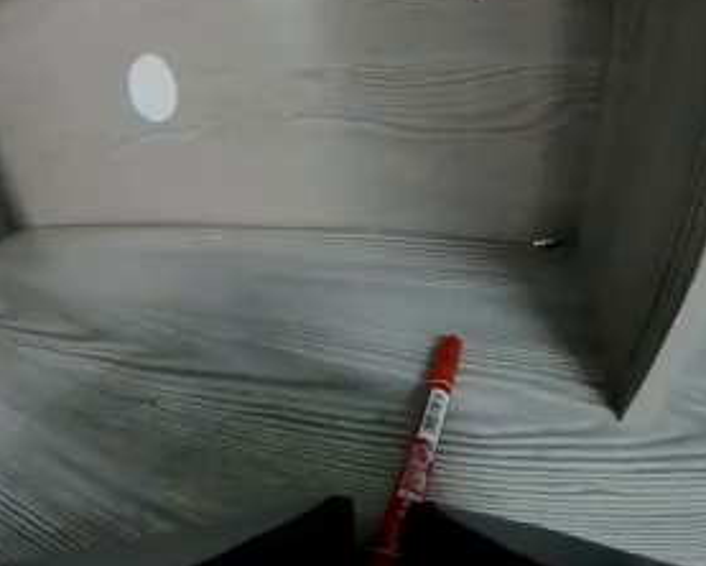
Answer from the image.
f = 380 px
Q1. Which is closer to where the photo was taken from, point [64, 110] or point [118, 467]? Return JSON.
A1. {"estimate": "point [118, 467]"}

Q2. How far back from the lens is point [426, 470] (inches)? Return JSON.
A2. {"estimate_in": 4.4}

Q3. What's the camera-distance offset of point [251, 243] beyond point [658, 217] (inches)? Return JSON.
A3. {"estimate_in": 6.1}

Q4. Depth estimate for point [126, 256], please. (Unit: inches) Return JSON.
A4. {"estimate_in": 10.8}

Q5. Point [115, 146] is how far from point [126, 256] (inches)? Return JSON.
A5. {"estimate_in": 3.9}

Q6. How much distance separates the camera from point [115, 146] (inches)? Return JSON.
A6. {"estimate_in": 11.5}

